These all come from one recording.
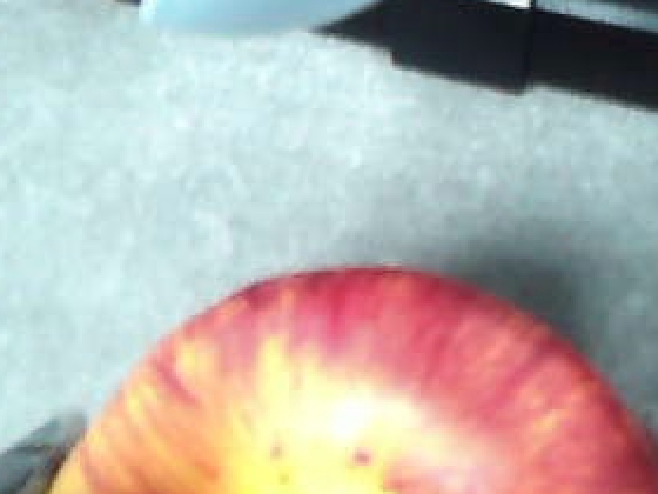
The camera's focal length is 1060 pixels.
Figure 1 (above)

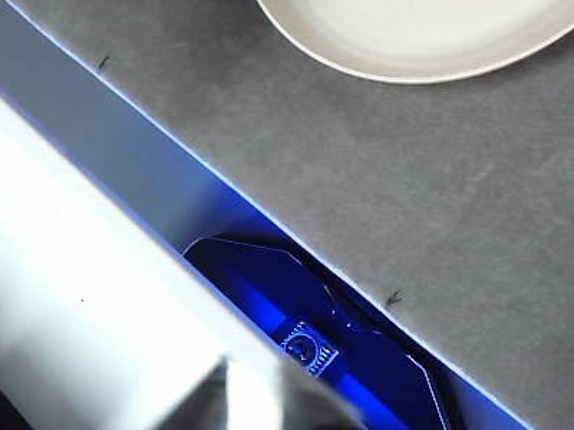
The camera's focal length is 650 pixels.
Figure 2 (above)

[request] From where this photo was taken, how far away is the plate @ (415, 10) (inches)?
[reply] 13.2in from the camera.
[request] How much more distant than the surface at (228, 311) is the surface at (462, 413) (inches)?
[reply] The surface at (462, 413) is 24.5in farther back.
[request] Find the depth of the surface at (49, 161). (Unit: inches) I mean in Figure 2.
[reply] The surface at (49, 161) sits about 15.0in away.
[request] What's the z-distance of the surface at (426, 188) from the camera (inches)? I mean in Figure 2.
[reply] Depth: 12.6in.
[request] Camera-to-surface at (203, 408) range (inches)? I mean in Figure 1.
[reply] I'd estimate 4.1in.
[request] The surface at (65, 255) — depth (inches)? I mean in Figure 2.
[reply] The camera is 14.5in from the surface at (65, 255).
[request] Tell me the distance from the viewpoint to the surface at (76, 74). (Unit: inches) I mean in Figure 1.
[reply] I'd say 7.6in.
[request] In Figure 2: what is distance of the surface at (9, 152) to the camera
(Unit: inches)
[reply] Its depth is about 15.5in.
